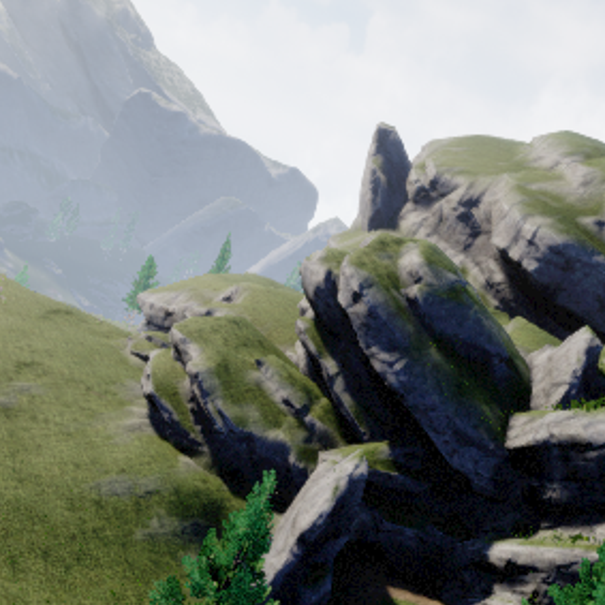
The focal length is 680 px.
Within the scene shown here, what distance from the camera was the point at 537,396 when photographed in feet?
119

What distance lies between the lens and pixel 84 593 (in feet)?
91.3

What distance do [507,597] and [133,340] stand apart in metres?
33.9

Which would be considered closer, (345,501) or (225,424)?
(345,501)

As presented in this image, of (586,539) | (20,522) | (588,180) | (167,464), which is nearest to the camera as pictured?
(586,539)

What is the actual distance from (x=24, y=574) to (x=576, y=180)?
56250 mm

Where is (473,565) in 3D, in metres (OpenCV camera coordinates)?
(8.17, 12.68, 31.65)

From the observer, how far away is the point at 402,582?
33.0 meters

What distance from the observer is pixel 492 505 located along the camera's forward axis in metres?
34.3

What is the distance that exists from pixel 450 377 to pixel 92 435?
19.7 metres

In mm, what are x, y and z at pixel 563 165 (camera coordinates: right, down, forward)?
(24099, -12062, 67772)

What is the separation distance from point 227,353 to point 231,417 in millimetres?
5272

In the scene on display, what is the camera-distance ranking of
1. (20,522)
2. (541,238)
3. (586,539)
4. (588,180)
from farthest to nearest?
(588,180)
(541,238)
(20,522)
(586,539)

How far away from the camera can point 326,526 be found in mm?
29134

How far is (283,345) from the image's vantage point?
48187 mm

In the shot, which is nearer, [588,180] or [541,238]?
[541,238]

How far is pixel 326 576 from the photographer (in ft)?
95.6

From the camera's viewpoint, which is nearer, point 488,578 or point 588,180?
point 488,578

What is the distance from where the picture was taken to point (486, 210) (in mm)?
65950

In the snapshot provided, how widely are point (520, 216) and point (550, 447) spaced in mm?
32407

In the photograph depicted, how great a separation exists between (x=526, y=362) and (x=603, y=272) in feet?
59.4

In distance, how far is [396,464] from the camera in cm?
3526

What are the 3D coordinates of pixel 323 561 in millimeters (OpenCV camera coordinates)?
(992, 12019, 30212)
